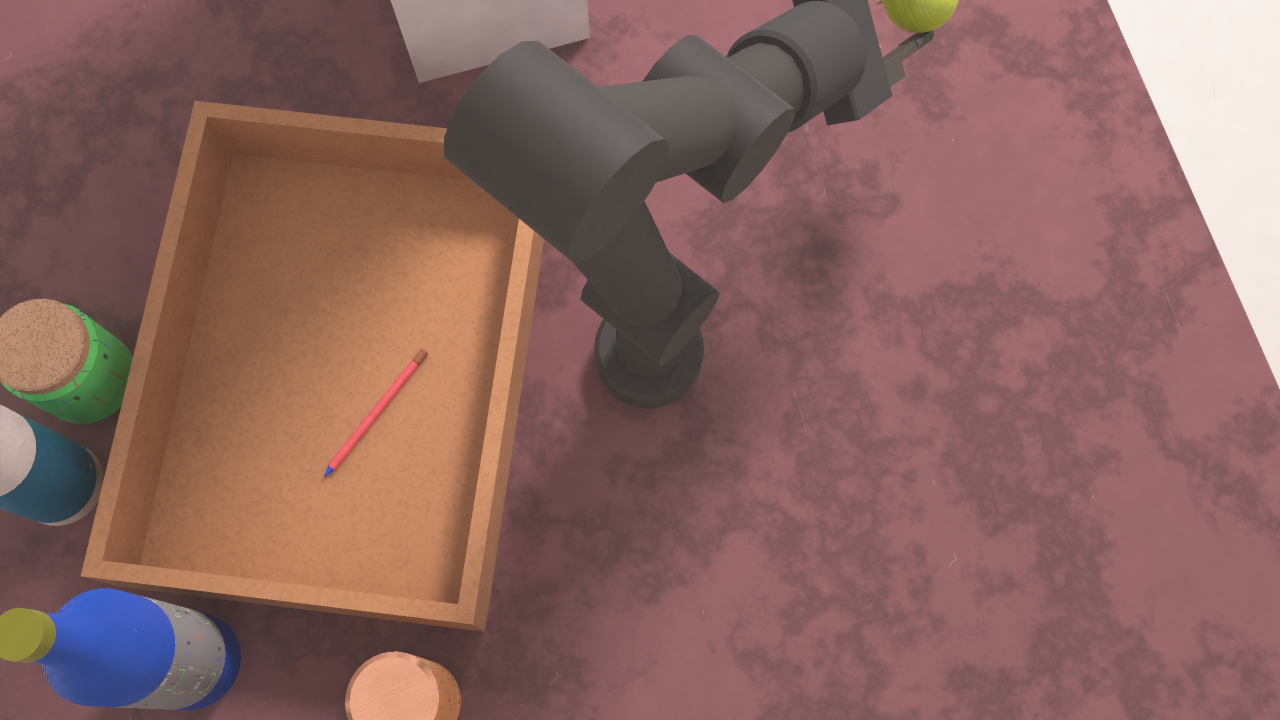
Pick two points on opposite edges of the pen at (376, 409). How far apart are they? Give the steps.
Real size: about 13.2 cm
Edges: (324, 476), (424, 351)
Size in the image = sqrt((424 - 324)^2 + (476 - 351)^2) = 160 px
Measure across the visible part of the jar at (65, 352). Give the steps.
Real size: about 7.9 cm
Edges: (37, 405), (85, 315)
Size in the image = sqrt((85 - 37)^2 + (405 - 315)^2) = 102 px
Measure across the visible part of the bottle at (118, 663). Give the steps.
Real size: about 7.4 cm
Edges: (117, 706), (122, 591)
Size in the image = sqrt((122 - 117)^2 + (706 - 591)^2) = 115 px
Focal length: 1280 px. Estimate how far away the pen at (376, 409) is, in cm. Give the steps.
Distance = focal length * real size / size in the image = 1280 * 13.2 / 160 = 105.6 cm
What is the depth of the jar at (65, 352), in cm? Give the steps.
Distance = focal length * real size / size in the image = 1280 * 7.9 / 102 = 99.1 cm
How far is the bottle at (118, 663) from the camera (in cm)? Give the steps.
Distance = focal length * real size / size in the image = 1280 * 7.4 / 115 = 82.4 cm
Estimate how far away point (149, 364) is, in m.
1.014
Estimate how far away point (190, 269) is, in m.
1.075
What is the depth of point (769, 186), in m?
1.135
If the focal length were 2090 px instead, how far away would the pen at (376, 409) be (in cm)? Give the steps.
Distance = focal length * real size / size in the image = 2090 * 13.2 / 160 = 172.4 cm
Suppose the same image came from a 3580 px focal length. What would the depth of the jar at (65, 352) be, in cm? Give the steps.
Distance = focal length * real size / size in the image = 3580 * 7.9 / 102 = 277.3 cm
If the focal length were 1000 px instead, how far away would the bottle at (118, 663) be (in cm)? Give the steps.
Distance = focal length * real size / size in the image = 1000 * 7.4 / 115 = 64.3 cm
